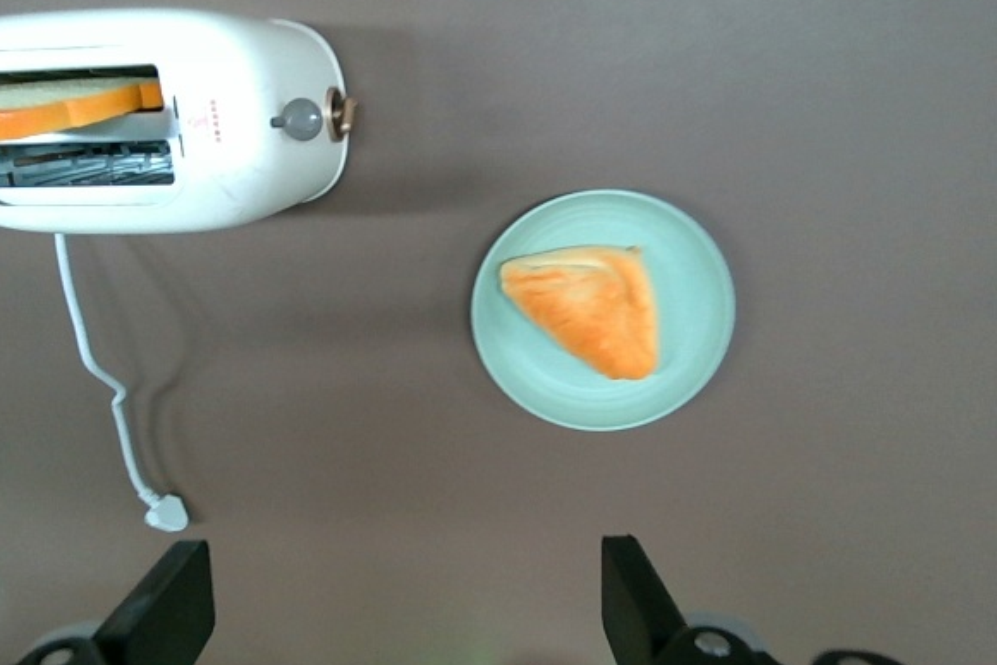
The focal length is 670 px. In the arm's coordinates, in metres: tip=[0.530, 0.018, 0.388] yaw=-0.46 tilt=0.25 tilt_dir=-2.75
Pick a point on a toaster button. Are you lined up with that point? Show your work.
Toaster button: at (303, 121)
Going straight down, the gripper lands at: (526, 219)
Gap right in the image ≈ -0.120 m
Gap up in the image ≈ 0.082 m
Image right, in the arm's axes = (cos(yaw), sin(yaw)) = (cos(-0.46), sin(-0.46)) = (0.896, -0.444)
Image up, in the arm's axes = (-sin(yaw), cos(yaw)) = (0.444, 0.896)
Move = gap right · image right + gap up · image up = -0.120 · (0.896, -0.444) + 0.082 · (0.444, 0.896) = (-0.071, 0.127) m
Goal = tip + move = (0.530, 0.018) + (-0.071, 0.127) = (0.459, 0.145) m
Length of the move = √((-0.071)² + 0.127²) = 0.145 m
Lined up (within 0.02 m)? 0.145 ≥ 0.02, so no
